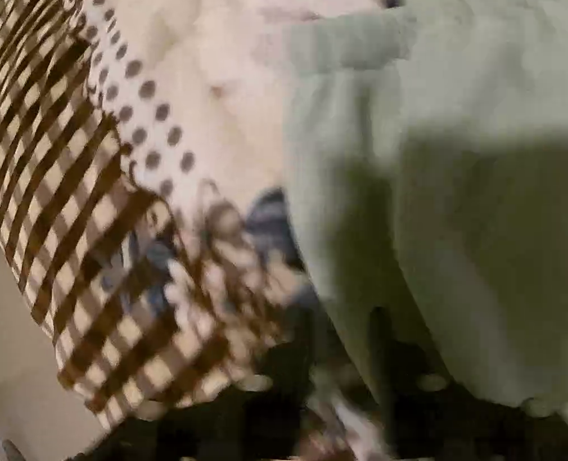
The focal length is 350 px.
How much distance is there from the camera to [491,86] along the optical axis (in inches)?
4.51

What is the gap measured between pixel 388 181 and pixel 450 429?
0.319ft

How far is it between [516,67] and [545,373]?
0.435 ft

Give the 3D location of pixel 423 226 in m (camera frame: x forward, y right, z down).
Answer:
(0.126, 0.053, -0.002)

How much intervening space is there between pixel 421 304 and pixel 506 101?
9.2 centimetres

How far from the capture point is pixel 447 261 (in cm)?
12.3

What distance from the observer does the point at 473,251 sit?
0.396 feet

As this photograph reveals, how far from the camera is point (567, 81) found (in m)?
0.10

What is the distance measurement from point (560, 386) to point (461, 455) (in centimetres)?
9.7

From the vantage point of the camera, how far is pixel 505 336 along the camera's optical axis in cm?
11.3

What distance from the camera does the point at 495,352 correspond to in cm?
11.3

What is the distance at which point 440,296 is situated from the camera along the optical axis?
0.12 meters

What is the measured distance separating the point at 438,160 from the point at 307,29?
88 mm

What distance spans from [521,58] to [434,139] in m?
0.06

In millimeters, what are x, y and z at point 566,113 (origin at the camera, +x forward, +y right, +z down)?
(103, 116, -50)

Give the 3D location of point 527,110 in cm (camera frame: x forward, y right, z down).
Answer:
(11.0, 9.8, -5.0)

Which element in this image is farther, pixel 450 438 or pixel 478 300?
pixel 478 300

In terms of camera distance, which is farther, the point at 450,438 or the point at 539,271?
the point at 539,271

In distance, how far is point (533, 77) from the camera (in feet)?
0.35

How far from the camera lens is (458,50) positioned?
119 millimetres

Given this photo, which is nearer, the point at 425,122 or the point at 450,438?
the point at 450,438
